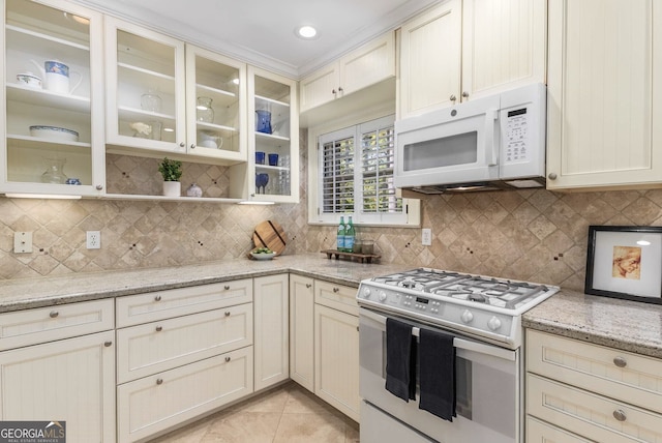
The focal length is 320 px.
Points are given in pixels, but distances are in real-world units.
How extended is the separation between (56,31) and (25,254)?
129 cm

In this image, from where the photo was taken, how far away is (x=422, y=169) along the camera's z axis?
1.80 m

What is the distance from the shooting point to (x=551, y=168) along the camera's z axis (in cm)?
143

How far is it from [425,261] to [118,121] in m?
2.16

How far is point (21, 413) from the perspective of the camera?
4.81ft

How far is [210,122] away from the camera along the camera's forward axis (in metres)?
2.40

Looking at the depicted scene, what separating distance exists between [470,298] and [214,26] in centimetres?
229

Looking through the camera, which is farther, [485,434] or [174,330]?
[174,330]

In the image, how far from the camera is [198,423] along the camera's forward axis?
204 cm

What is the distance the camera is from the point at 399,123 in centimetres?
190

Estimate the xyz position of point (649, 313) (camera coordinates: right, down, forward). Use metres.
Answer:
(1.21, 0.35, 1.23)

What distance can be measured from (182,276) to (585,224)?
7.30ft

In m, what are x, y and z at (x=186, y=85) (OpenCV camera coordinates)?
(-0.99, -0.94, 2.23)

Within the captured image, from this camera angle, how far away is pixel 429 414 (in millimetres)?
1416

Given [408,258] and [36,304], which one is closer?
[36,304]

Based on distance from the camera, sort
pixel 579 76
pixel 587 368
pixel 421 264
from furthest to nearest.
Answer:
pixel 421 264, pixel 579 76, pixel 587 368

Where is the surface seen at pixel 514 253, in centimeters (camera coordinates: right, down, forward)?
(103, 18, 182)

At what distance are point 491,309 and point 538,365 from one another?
0.80 ft

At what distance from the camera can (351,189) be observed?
9.41ft

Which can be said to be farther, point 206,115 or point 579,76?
point 206,115

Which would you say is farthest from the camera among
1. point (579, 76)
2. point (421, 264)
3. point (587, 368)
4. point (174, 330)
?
point (421, 264)

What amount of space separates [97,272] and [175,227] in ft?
1.86

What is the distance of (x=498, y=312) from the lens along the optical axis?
121 cm
